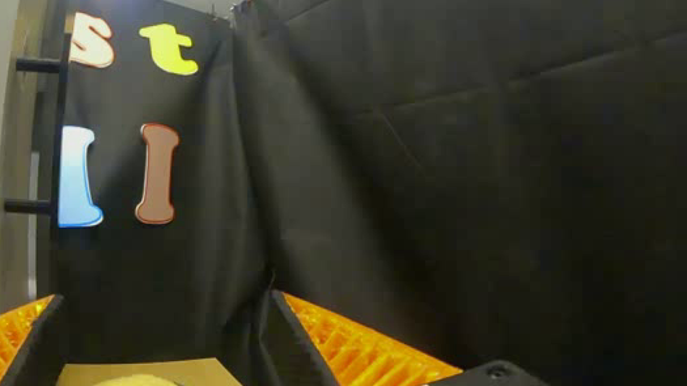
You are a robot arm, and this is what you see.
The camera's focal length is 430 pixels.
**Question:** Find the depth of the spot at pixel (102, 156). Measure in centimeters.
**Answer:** 86.4cm

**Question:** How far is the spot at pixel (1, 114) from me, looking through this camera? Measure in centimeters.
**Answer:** 15.1cm

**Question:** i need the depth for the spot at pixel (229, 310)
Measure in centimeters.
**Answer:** 112.9cm

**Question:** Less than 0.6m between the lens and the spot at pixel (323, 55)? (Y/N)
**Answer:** N

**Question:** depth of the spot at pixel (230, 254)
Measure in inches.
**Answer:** 46.0in

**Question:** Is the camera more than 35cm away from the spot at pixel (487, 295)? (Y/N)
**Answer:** Y

